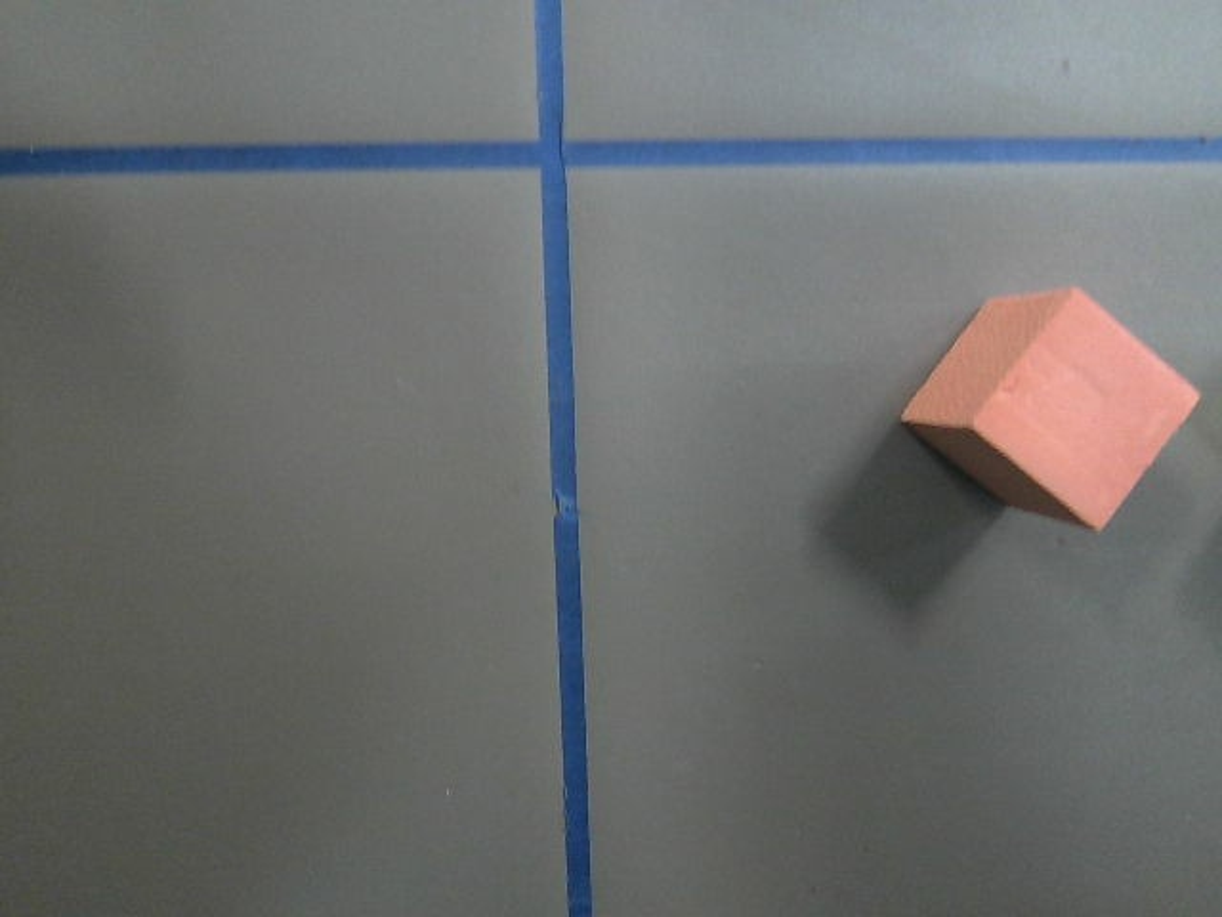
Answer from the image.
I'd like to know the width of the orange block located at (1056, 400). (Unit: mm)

Around 83 millimetres.

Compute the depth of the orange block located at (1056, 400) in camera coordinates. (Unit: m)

Around 0.302 metres.

